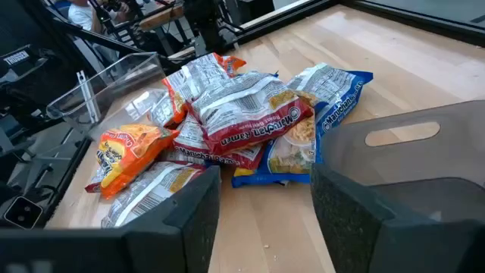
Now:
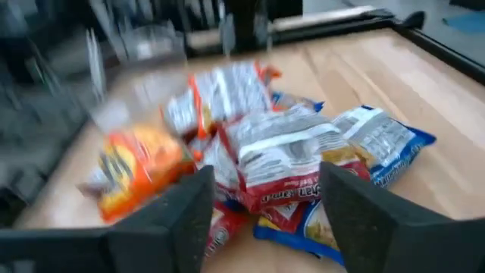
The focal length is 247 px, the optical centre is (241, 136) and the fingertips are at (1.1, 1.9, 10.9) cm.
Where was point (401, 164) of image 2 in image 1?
[347, 101]
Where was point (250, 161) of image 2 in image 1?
[209, 117]
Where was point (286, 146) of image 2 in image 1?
[237, 101]
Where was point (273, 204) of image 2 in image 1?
[234, 147]
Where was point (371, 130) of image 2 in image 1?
[317, 80]
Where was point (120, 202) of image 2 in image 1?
[115, 178]
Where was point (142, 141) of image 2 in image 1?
[128, 132]
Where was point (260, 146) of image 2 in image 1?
[215, 104]
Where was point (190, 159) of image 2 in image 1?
[169, 136]
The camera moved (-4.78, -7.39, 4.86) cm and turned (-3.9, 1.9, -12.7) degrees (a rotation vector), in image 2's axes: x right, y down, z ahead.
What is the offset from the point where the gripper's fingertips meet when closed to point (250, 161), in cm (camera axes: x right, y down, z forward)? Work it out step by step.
Match in image 1: (209, 117)
Lens distortion: small
With the camera's turn undone = (209, 117) rotated by (3.9, -1.9, 12.7) degrees = (207, 92)
Parallax in y = 92 − 161 = -69 px
Pixels from centre = 92 − 136 = -44 px
Depth = (focal length × move down − pixels from centre × move ahead) ÷ parallax = (247 × (-7.39) − (-44) × 4.86) ÷ (-69) = (-1825.33 − (-213.84)) ÷ (-69) = -1611.49 ÷ (-69) = 23.4 cm
Right of the camera = (x − centre x) × depth ÷ focal length = (250 − 241) × 23.4 ÷ 247 = 0.9 cm
Down from the camera = (y − centre y) × depth ÷ focal length = (161 − 136) × 23.4 ÷ 247 = 2.4 cm
From the fingertips = (right, down, depth) − fingertips = (0.9, 2.4, 23.4) − (1.1, 1.9, 10.9) = (-0.2, 0.5, 12.5) cm
Between the fingers? no
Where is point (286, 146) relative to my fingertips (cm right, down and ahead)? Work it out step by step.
Match in image 1: (237, 101)
Lens distortion: small
With the camera's turn undone = (237, 101) rotated by (3.9, -1.9, 12.7) degrees = (239, 83)
Parallax in y = 83 − 146 = -63 px
Pixels from centre = 83 − 136 = -53 px
Depth = (focal length × move down − pixels from centre × move ahead) ÷ parallax = (247 × (-7.39) − (-53) × 4.86) ÷ (-63) = (-1825.33 − (-257.58)) ÷ (-63) = -1567.75 ÷ (-63) = 24.9 cm
Right of the camera = (x − centre x) × depth ÷ focal length = (286 − 241) × 24.9 ÷ 247 = 4.5 cm
Down from the camera = (y − centre y) × depth ÷ focal length = (146 − 136) × 24.9 ÷ 247 = 1.0 cm
From the fingertips = (right, down, depth) − fingertips = (4.5, 1.0, 24.9) − (1.1, 1.9, 10.9) = (3.4, -0.9, 14.0) cm
Between the fingers? no
